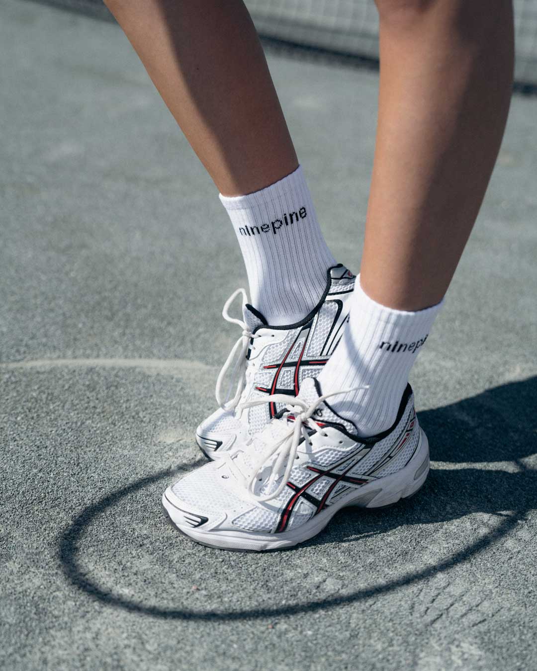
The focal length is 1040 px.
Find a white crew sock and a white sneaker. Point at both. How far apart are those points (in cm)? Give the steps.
White crew sock: at (374, 360), depth ≈ 93.3 cm
White sneaker: at (297, 476), depth ≈ 97.3 cm
Offset across the image ≈ 13.0 cm
Depth offset = 97.3 − 93.3 = 4.0 cm
Straight-line distance = √(offset across the image² + depth offset²) = √(13.0² + 4.0²) = 13.6 cm
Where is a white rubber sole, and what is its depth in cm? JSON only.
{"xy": [319, 521], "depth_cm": 98.3}
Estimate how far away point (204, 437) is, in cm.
107.1
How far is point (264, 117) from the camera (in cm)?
101.0
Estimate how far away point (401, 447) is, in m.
1.007
